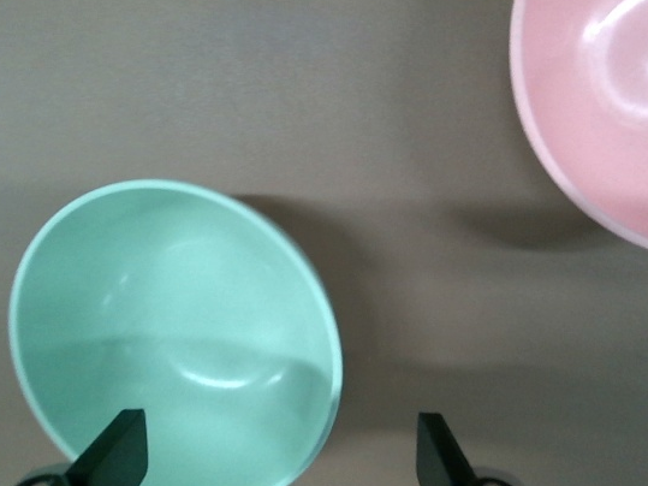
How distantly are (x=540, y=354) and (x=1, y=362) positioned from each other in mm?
271

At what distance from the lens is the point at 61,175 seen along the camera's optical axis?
0.22m

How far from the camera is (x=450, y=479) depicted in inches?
4.42

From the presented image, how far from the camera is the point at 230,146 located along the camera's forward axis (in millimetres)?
203

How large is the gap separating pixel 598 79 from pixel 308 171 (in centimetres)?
11.2

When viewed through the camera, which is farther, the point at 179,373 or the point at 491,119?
the point at 179,373

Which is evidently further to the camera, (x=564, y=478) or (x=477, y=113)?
(x=564, y=478)

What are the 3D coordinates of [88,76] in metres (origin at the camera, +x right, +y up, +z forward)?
(-0.106, 0.075, 0.208)

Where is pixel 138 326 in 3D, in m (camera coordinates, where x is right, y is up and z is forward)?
(-0.083, -0.037, 0.205)

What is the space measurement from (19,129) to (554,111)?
230 millimetres

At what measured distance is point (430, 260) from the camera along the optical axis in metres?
0.20

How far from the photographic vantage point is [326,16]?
186 mm

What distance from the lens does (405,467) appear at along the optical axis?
0.710ft

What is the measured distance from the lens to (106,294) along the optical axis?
0.633ft

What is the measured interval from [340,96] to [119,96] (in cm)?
10.0

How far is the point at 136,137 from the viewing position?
0.686 feet

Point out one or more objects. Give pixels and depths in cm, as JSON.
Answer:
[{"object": "pink bowl", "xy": [620, 95], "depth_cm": 16.8}]
